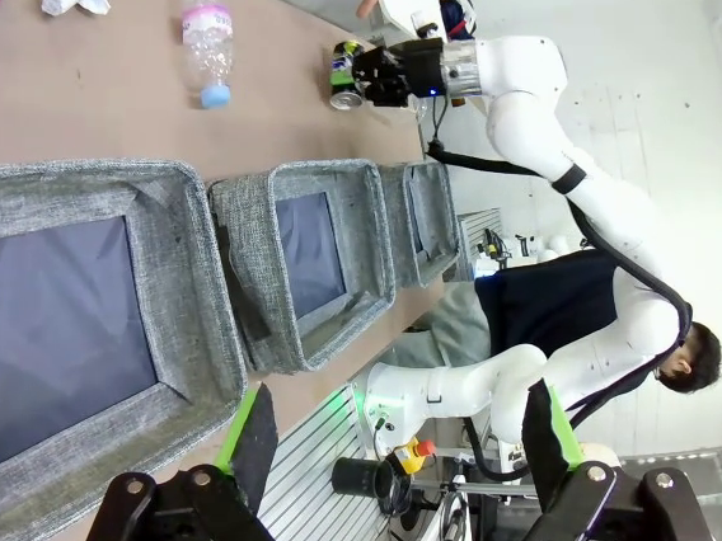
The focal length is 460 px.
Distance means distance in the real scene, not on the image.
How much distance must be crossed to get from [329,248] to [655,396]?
12.105 feet

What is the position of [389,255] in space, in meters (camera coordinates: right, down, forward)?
(0.043, -0.022, 0.701)

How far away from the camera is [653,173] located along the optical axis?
289.7cm

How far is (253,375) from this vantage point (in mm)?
518

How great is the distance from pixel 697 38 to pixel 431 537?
143.74 inches

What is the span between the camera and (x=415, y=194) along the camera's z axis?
1.010 metres

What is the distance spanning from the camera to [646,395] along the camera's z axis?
3.225 meters

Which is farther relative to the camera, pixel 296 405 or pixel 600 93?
pixel 600 93

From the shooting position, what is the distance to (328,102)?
72.6 cm

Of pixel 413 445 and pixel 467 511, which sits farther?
pixel 467 511

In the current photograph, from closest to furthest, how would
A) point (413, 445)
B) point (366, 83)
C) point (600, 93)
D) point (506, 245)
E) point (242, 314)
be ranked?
point (242, 314) < point (366, 83) < point (413, 445) < point (506, 245) < point (600, 93)

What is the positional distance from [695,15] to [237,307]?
3.810 meters

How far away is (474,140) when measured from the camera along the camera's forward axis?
3532 millimetres

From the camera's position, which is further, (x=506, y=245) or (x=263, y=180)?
(x=506, y=245)

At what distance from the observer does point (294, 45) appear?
25.56 inches

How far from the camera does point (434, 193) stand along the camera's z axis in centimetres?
101.7

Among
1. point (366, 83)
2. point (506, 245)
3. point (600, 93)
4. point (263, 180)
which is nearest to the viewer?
point (263, 180)

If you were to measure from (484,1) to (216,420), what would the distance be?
3.705 meters

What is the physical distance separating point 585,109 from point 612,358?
9.738 feet

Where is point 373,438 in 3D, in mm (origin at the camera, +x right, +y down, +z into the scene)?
(26, 379, 993)

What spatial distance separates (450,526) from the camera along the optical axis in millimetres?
1095

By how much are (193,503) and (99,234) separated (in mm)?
331

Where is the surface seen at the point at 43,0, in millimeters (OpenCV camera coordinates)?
(-271, -229, 275)
